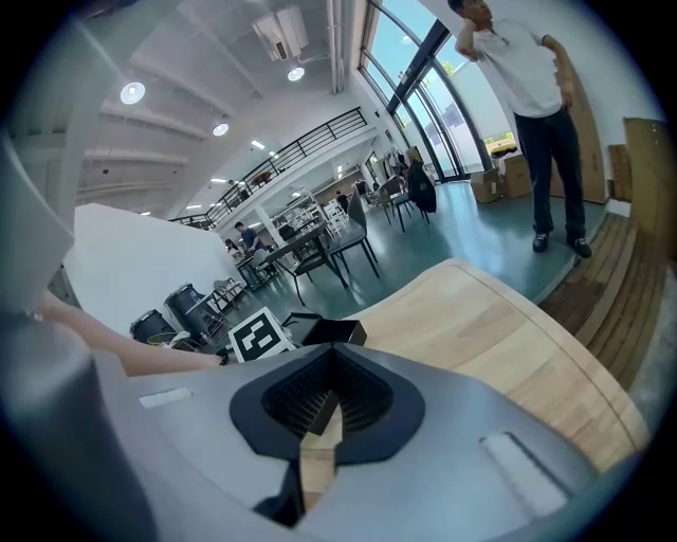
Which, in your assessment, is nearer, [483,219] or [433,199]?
[483,219]

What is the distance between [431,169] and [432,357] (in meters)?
4.73

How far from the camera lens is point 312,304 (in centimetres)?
161.8

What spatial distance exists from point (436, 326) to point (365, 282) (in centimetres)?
119.5

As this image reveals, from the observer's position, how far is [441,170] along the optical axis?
311.2 cm

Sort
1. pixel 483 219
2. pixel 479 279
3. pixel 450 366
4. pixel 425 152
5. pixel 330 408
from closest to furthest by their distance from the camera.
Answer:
pixel 450 366 → pixel 330 408 → pixel 479 279 → pixel 483 219 → pixel 425 152

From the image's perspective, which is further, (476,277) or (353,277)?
(353,277)

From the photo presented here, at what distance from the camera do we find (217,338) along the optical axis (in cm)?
207.7

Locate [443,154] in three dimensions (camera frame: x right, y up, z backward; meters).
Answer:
(2.340, 2.500, -2.705)

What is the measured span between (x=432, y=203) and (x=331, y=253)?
1.30 m

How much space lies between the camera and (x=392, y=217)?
2883 mm

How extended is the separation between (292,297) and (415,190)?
6.602ft

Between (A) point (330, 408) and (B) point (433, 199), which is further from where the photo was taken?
(B) point (433, 199)

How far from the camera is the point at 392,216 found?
2961 mm

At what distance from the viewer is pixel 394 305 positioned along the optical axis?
40.1 cm

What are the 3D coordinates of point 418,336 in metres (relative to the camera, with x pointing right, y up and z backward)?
(0.162, -0.137, -0.287)

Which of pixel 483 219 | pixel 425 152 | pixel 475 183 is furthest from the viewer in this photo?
pixel 425 152

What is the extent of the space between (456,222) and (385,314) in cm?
173.5

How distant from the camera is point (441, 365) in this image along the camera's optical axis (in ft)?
0.69

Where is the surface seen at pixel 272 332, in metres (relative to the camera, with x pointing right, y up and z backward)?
(-0.082, -0.082, -0.186)

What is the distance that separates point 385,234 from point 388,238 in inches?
8.81

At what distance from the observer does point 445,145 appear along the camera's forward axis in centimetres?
248.3

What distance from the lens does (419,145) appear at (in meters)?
3.24
